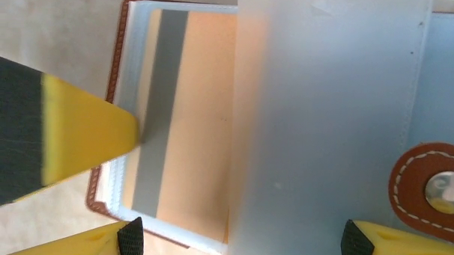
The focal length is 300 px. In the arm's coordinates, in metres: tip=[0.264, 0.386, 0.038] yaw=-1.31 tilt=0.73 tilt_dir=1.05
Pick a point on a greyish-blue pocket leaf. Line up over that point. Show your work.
Greyish-blue pocket leaf: at (330, 130)
Spot straight below the gripper: (256, 228)
Gap right in the picture ≈ 0.025 m
Gap up in the picture ≈ 0.034 m
Picture right, in the arm's axes = (cos(yaw), sin(yaw)) = (cos(-1.31), sin(-1.31)) = (0.258, -0.966)
Picture up, in the arm's axes = (-sin(yaw), cos(yaw)) = (0.966, 0.258)
Move = gap right × picture right + gap up × picture up = 0.025 × (0.258, -0.966) + 0.034 × (0.966, 0.258) = (0.039, -0.015) m
Target = tip + move = (0.264, 0.386) + (0.039, -0.015) = (0.303, 0.371) m
Distance to move = √(0.039² + (-0.015)²) = 0.042 m
Lined up to begin with (within 0.02 m)? 0.042 ≥ 0.02, so no
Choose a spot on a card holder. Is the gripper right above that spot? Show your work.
Card holder: at (180, 130)
Spot straight below the gripper: (256, 228)
Gap right in the picture ≈ -0.033 m
Gap up in the picture ≈ 0.035 m
Picture right, in the arm's axes = (cos(yaw), sin(yaw)) = (cos(-1.31), sin(-1.31)) = (0.258, -0.966)
Picture up, in the arm's axes = (-sin(yaw), cos(yaw)) = (0.966, 0.258)
Move = gap right × picture right + gap up × picture up = -0.033 × (0.258, -0.966) + 0.035 × (0.966, 0.258) = (0.025, 0.041) m
Target = tip + move = (0.264, 0.386) + (0.025, 0.041) = (0.289, 0.427) m
Distance to move = √(0.025² + 0.041²) = 0.048 m
Lined up (within 0.02 m)? 0.048 ≥ 0.02, so no
